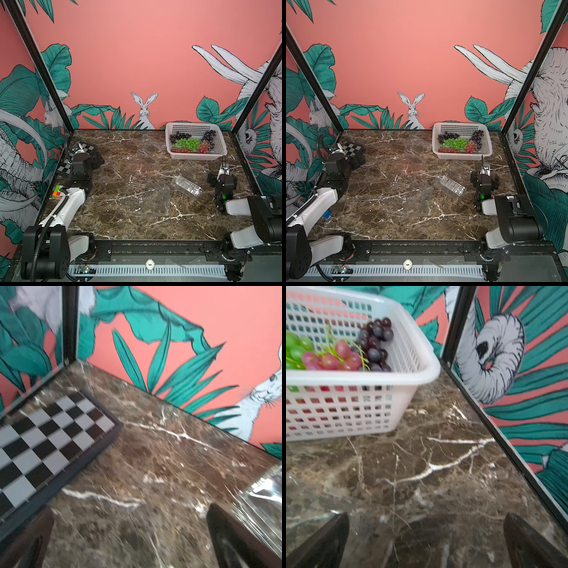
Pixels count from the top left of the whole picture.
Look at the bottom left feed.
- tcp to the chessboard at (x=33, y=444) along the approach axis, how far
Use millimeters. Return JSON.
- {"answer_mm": 146}
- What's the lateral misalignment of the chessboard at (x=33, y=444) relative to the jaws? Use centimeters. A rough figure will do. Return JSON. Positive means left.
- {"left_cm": 15}
